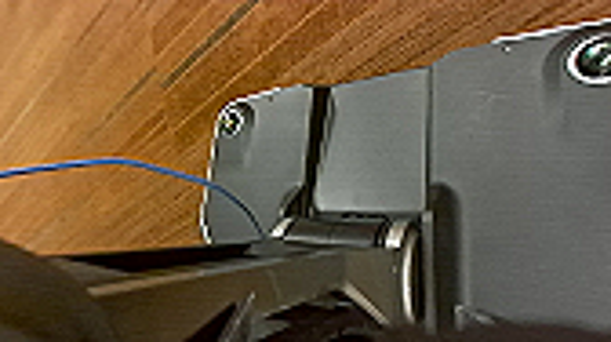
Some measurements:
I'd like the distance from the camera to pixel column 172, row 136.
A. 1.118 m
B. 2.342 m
A
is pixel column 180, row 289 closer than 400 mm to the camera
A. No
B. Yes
B
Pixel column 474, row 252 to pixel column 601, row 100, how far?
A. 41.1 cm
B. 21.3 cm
B
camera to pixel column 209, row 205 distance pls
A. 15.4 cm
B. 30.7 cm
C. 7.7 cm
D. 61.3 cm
D
